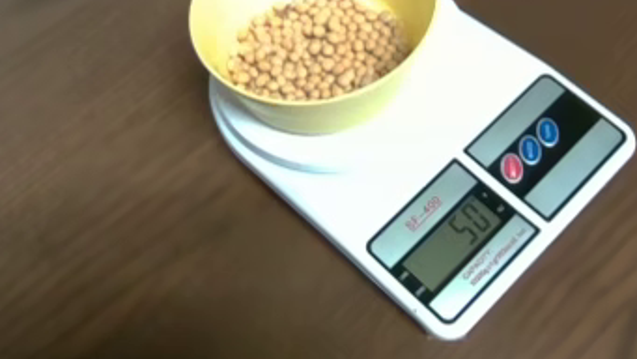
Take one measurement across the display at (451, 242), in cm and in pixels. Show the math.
Real span ≈ 4.9 cm
Endpoints: (417, 277), (486, 208)
Apparent span = √((486 − 417)² + (277 − 208)²) = 98 px
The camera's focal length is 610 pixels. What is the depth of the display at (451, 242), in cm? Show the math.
Depth = focal length × real span / apparent span = 610 × 4.9 / 98 = 30.5 cm
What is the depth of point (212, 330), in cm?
30.6
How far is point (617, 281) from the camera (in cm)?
29.4
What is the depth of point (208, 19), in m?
0.302
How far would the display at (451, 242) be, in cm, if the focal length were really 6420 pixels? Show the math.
Depth = focal length × real span / apparent span = 6420 × 4.9 / 98 = 321.0 cm
